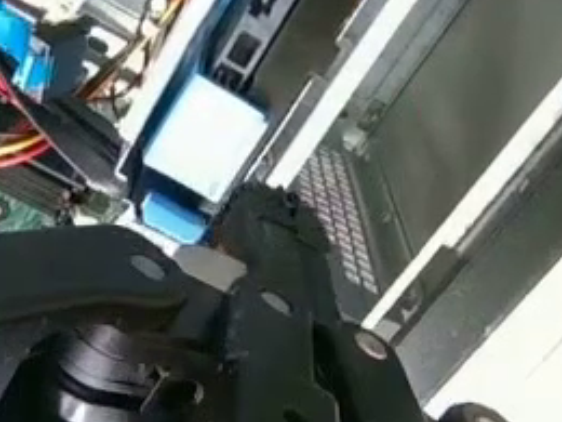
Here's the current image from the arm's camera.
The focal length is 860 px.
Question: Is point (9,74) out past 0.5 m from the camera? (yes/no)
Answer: no

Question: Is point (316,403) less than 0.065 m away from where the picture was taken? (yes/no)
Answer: no

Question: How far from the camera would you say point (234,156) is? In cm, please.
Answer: Around 21 cm.

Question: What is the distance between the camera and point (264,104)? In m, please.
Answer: That's 0.21 m.

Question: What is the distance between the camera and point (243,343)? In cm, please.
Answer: The camera is 10 cm from point (243,343).

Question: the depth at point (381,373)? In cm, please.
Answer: Depth: 12 cm.

